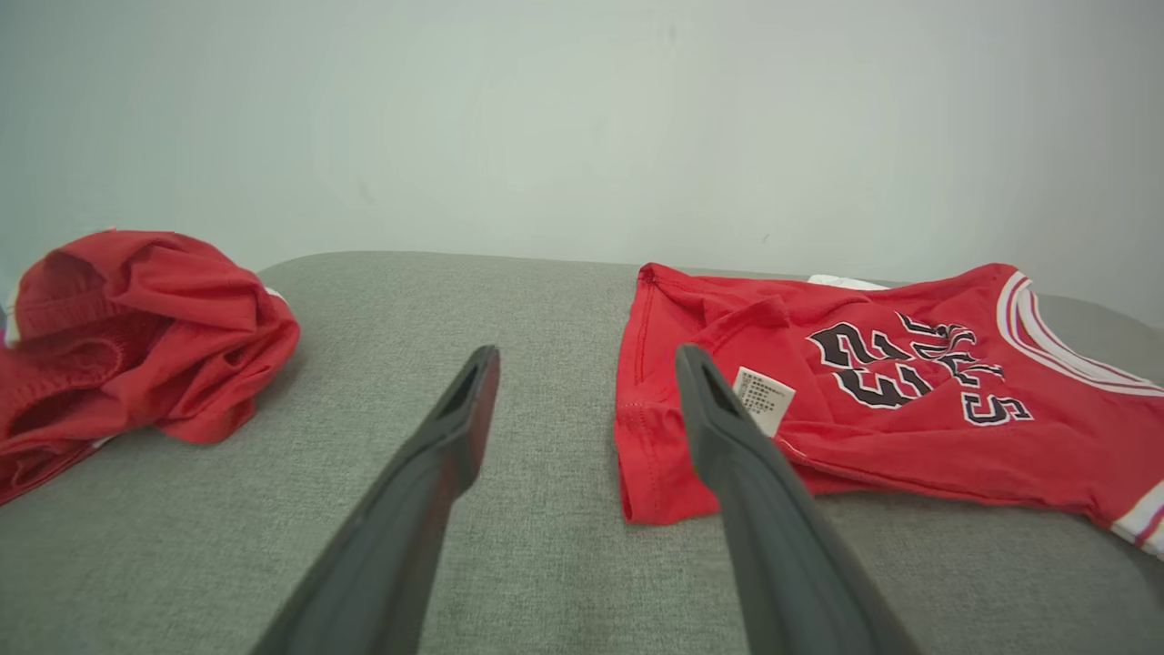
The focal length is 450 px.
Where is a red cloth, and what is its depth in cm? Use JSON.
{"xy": [151, 337], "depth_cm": 23.6}
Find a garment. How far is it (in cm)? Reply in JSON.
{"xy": [951, 408], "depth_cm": 25.8}
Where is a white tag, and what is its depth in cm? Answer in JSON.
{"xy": [766, 397], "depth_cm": 19.6}
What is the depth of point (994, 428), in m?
0.23
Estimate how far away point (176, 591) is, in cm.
17.0
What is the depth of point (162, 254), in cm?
22.7
